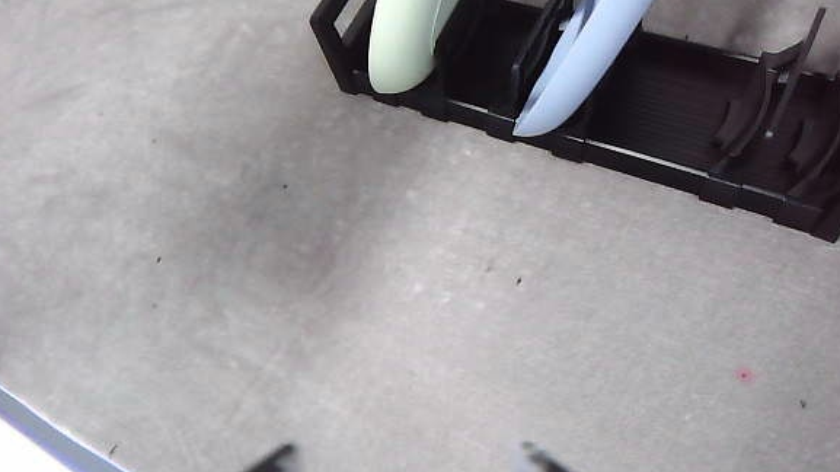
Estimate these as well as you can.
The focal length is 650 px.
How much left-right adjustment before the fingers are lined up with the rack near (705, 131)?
Roughly 209 millimeters right.
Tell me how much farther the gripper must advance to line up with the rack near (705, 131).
Around 381 millimeters forward.
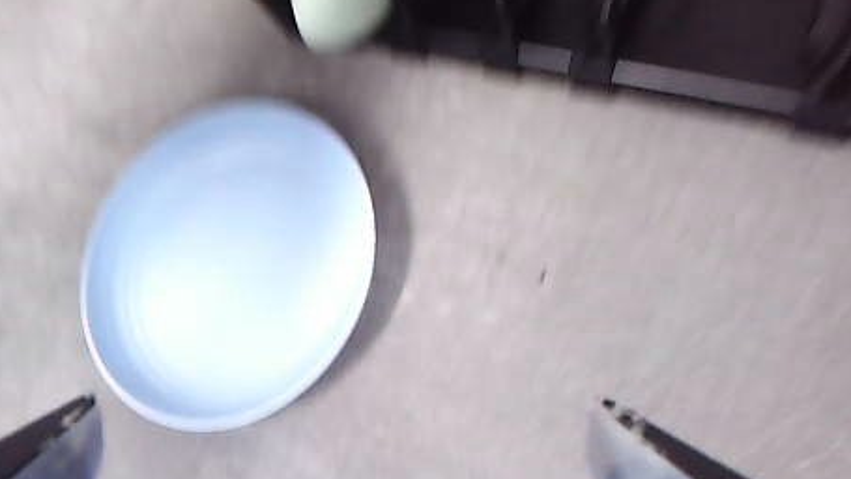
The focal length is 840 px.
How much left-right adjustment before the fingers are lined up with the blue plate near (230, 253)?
Roughly 79 millimeters left.
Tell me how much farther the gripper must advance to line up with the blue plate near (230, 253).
Around 370 millimeters forward.
